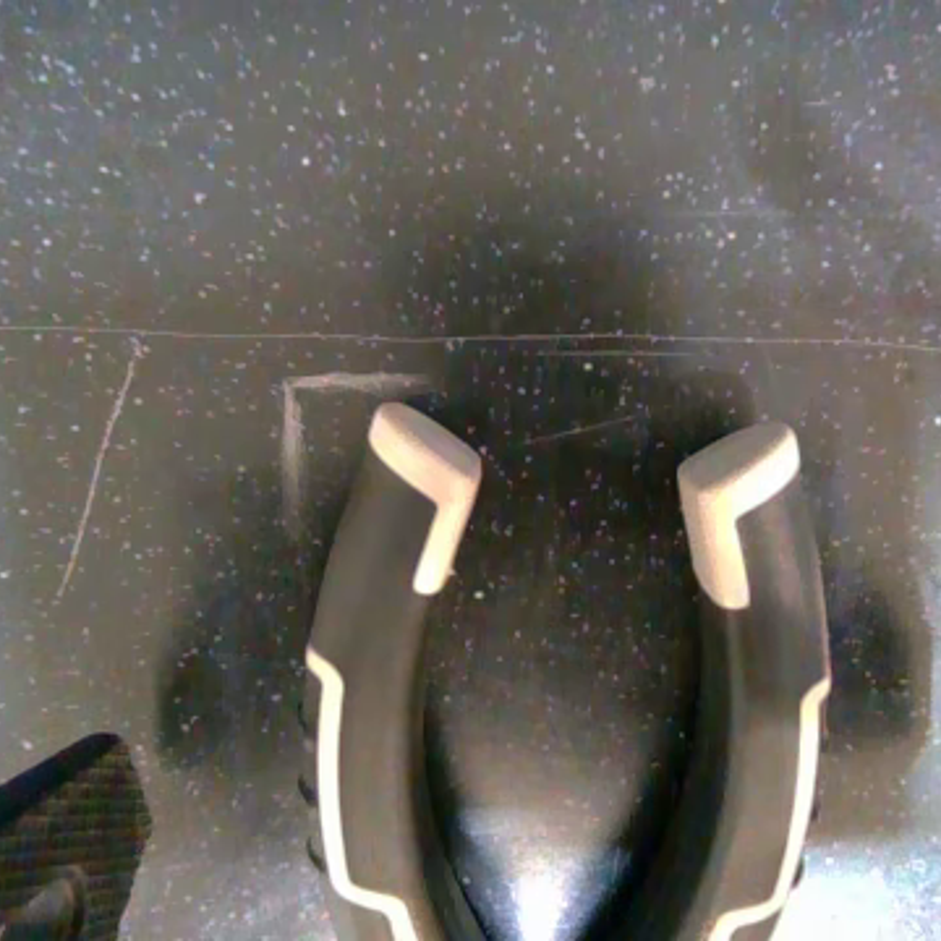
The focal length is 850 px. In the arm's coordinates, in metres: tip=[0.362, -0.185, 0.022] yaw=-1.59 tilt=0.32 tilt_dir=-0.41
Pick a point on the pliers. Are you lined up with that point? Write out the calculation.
Pliers: pixel (720, 876)
Spot straight below the gripper: (528, 749)
Offset right in the picture ≈ 0.020 m
Offset up in the picture ≈ -0.008 m
Picture right, in the arm's axes = (cos(yaw), sin(yaw)) = (cos(-1.59), sin(-1.59)) = (-0.019, -1.000)
Picture up, in the arm's axes = (-sin(yaw), cos(yaw)) = (1.000, -0.019)
Move = offset right · picture right + offset up · picture up = 0.020 · (-0.019, -1.000) + (-0.008) · (1.000, -0.019) = (-0.008, -0.020) m
Goal = tip + move = (0.362, -0.185) + (-0.008, -0.020) = (0.354, -0.205) m
Distance to move = √((-0.008)² + (-0.020)²) = 0.022 m
Lined up (within 0.02 m)? 0.022 ≥ 0.02, so no
